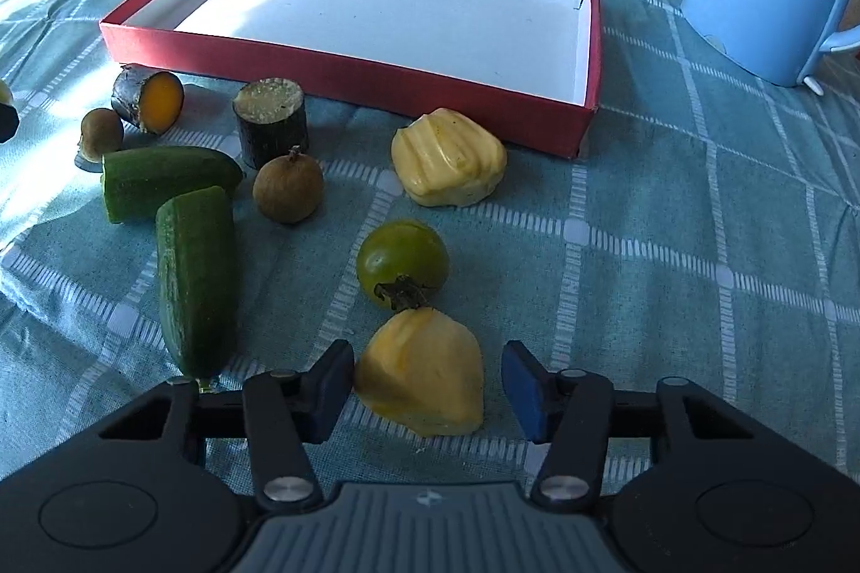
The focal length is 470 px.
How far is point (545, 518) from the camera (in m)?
0.050
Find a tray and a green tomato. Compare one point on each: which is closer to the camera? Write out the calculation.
Tray: pixel (338, 73), depth ≈ 22.4 cm
Green tomato: pixel (402, 261), depth ≈ 16.5 cm
Depths: 16.5 < 22.4
Answer: green tomato
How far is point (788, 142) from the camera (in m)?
0.286
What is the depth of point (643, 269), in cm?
20.5
